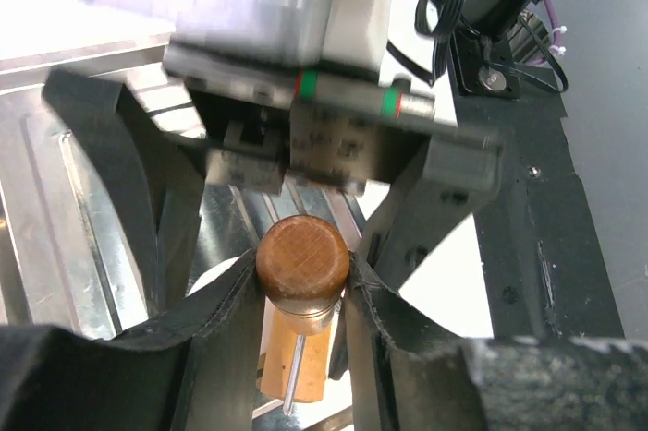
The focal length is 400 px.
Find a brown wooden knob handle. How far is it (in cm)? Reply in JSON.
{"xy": [300, 253], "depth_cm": 11.3}
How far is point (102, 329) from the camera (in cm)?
26.2
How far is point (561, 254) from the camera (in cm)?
36.6
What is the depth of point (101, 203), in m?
0.288
